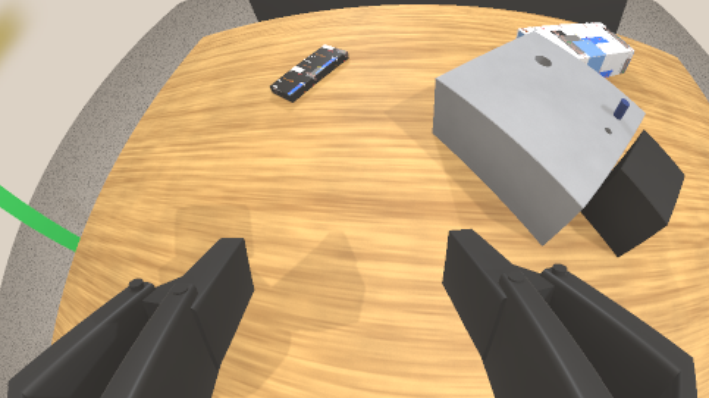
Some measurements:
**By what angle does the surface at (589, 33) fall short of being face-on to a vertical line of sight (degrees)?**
0

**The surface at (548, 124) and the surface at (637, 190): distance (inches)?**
3.0

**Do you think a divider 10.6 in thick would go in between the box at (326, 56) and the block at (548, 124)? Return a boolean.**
false

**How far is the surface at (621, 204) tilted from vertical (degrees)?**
0

